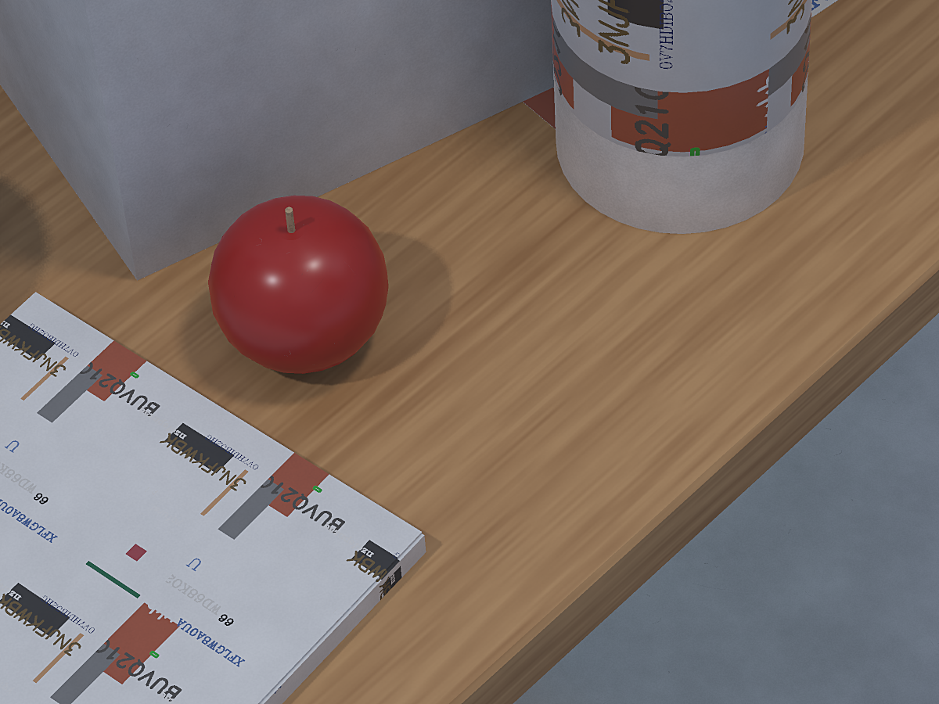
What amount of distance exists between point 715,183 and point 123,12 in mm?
215

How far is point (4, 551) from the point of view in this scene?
1.06 metres

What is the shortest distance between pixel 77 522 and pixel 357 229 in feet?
0.44

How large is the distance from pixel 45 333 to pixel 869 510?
0.89m

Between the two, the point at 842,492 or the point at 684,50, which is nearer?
the point at 684,50

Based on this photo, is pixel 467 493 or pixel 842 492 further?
pixel 842 492

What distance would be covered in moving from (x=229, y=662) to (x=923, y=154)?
31.7cm

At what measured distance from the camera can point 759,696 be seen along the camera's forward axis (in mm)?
1849

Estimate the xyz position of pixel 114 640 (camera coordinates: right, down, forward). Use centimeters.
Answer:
(-11.1, 9.0, 104.2)

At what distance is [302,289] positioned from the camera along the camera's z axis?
3.537 feet

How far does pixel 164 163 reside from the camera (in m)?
1.11

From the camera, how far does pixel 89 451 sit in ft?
3.57

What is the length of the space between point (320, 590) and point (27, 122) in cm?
24.2

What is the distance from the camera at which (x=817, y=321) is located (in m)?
1.12

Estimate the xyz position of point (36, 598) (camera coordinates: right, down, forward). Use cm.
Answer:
(-13.7, 7.8, 105.3)

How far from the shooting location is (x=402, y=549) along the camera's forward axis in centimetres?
105.9

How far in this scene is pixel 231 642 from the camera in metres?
1.04

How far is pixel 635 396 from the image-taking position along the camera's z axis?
3.630 ft

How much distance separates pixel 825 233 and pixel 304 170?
0.18 m

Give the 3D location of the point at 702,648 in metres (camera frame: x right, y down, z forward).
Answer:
(0.131, 0.167, 1.870)
